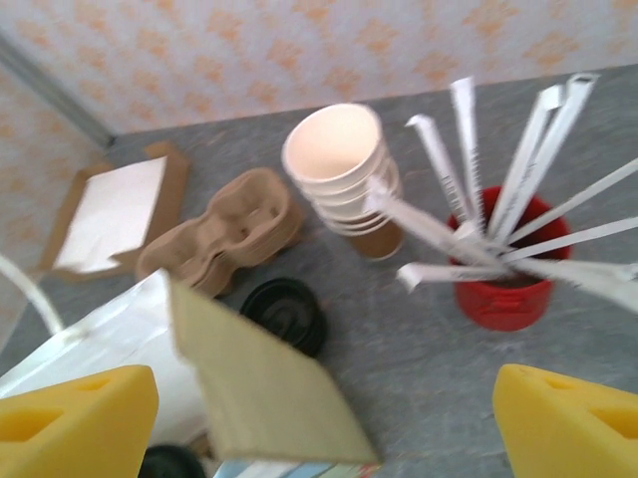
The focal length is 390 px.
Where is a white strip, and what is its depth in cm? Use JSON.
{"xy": [424, 123], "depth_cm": 30.9}
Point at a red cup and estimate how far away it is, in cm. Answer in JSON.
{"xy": [508, 309], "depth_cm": 31.8}
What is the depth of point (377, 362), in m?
0.414
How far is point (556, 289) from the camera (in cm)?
38.8
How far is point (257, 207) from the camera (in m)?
0.519
